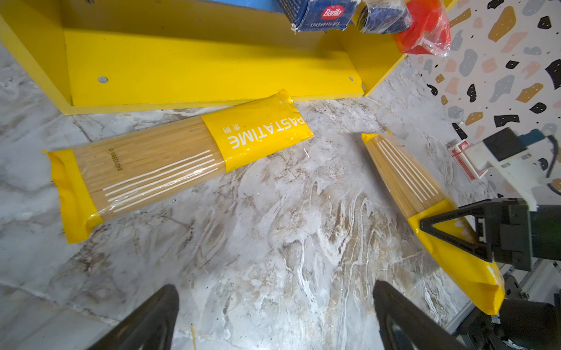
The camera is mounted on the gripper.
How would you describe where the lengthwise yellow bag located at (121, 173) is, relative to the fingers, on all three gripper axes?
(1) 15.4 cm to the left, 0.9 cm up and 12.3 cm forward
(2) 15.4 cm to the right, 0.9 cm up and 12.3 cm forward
1
